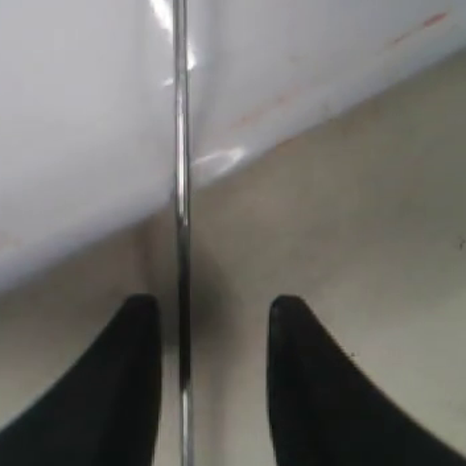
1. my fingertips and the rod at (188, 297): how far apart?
Approximately 16 mm
